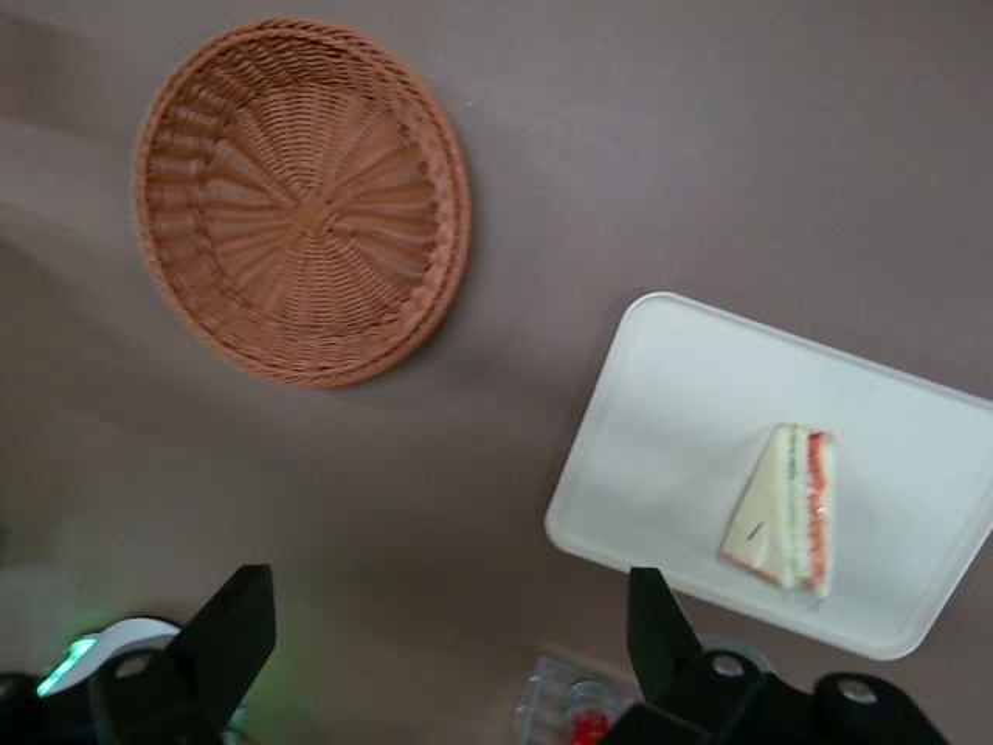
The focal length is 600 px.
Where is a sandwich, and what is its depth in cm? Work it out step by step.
Position in the image: (782, 512)
Edges: (771, 580), (811, 430)
Apparent span = √((811 - 771)² + (580 - 430)²) = 155 px
True span ≈ 13.7 cm
Distance from the camera = focal length · true span / apparent span = 600 · 13.7 / 155 = 53.0 cm
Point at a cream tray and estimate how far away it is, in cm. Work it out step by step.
Position in the image: (666, 405)
Edges: (738, 611), (829, 348)
Apparent span = √((829 - 738)² + (611 - 348)²) = 278 px
True span ≈ 26.8 cm
Distance from the camera = focal length · true span / apparent span = 600 · 26.8 / 278 = 57.8 cm
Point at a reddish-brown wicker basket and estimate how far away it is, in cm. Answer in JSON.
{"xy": [304, 204], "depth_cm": 53.2}
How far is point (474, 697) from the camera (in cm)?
65.5
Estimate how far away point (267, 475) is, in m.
0.619
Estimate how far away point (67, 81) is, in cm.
54.3
